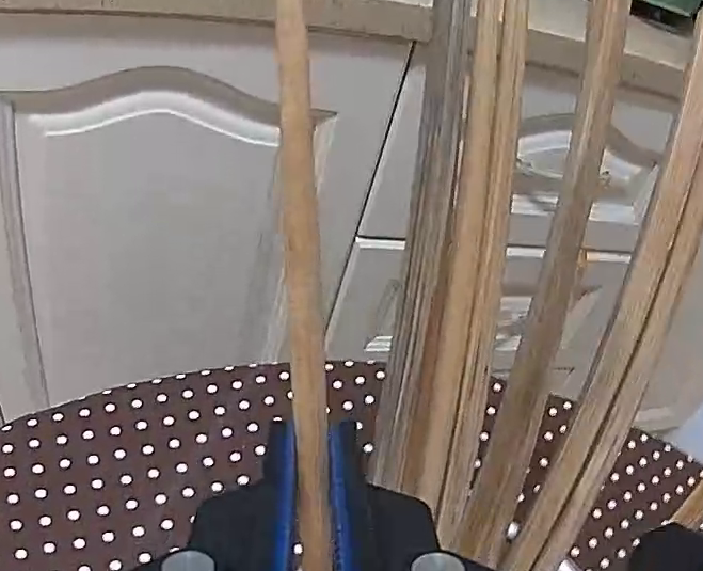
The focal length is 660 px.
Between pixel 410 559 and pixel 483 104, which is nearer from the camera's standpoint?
pixel 410 559

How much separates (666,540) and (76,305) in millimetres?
631

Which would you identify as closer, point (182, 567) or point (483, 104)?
point (182, 567)

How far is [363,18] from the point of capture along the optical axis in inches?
19.03

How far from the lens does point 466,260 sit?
12.5 centimetres

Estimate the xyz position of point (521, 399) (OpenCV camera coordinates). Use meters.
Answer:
(0.034, 0.023, 0.127)

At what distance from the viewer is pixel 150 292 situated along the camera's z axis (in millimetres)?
653

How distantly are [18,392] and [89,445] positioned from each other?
56.4 centimetres

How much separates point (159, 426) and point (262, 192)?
0.360 meters

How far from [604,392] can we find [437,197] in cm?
5.1

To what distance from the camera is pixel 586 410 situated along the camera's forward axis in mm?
124

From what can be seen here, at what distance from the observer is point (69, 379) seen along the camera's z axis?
721 millimetres

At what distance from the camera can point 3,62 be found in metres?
0.443

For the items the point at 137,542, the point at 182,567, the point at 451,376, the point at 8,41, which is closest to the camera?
the point at 182,567

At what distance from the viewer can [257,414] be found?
281 mm

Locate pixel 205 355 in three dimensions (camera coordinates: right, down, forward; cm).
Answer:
(-16.6, 8.0, 73.7)

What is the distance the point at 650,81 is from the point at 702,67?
50.9cm

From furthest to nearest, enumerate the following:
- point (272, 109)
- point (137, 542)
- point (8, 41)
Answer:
point (272, 109) > point (8, 41) > point (137, 542)

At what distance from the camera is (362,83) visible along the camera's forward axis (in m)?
0.534

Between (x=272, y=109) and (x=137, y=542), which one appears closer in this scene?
(x=137, y=542)

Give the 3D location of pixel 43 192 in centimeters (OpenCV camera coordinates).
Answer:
(-27.4, -8.3, 53.9)

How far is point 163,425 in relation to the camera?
0.868 feet

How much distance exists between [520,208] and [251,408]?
47.2cm
